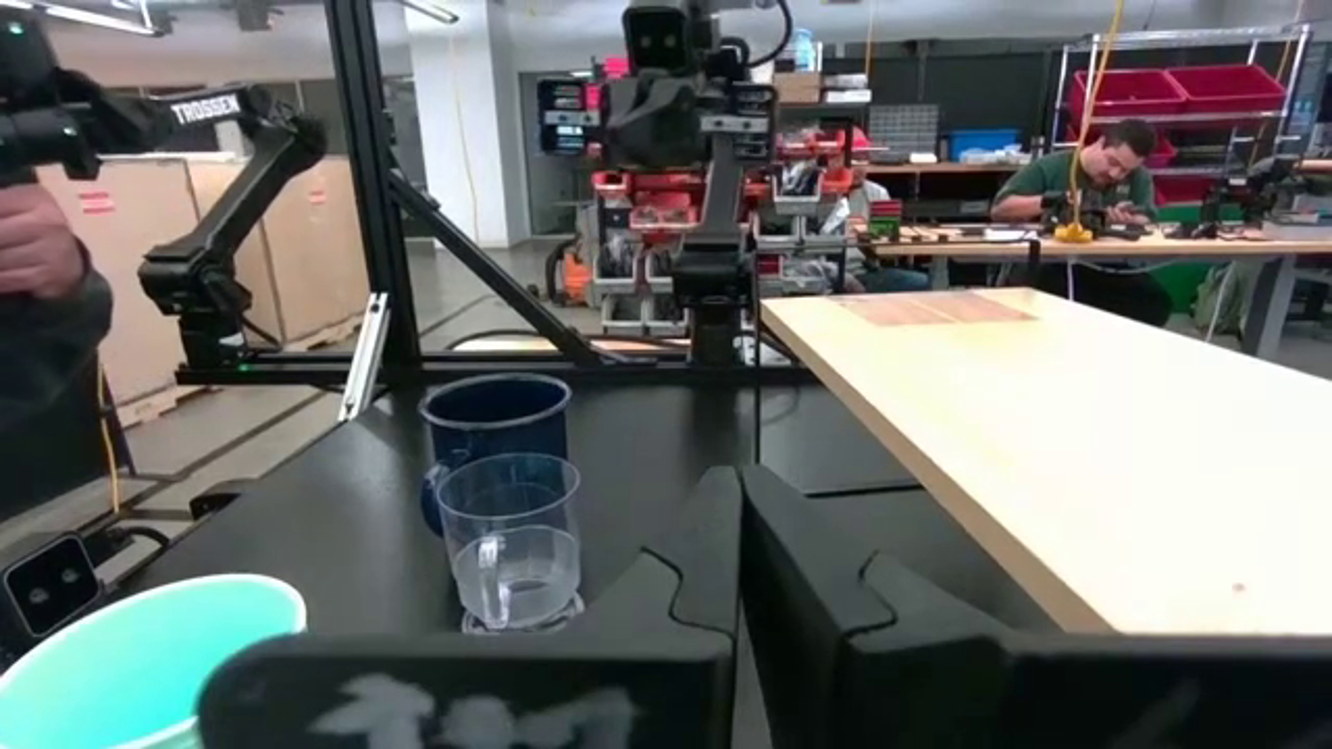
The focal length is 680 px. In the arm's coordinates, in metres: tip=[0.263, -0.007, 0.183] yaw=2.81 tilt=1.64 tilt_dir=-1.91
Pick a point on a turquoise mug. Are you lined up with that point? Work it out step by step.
Turquoise mug: at (125, 650)
Going straight down, the gripper lands at: (737, 702)
Error right in the image ≈ -0.208 m
Error up in the image ≈ 0.102 m
Image right, in the arm's axes = (cos(yaw), sin(yaw)) = (cos(2.81), sin(2.81)) = (-0.946, 0.326)
Image up, in the arm's axes = (-sin(yaw), cos(yaw)) = (-0.326, -0.946)
Move = error right × image right + error up × image up = -0.208 × (-0.946, 0.326) + 0.102 × (-0.326, -0.946) = (0.164, -0.164) m
Goal = tip + move = (0.263, -0.007) + (0.164, -0.164) = (0.427, -0.171) m
Length of the move = √(0.164² + (-0.164)²) = 0.232 m
Lined up (within 0.02 m)? 0.232 ≥ 0.02, so no
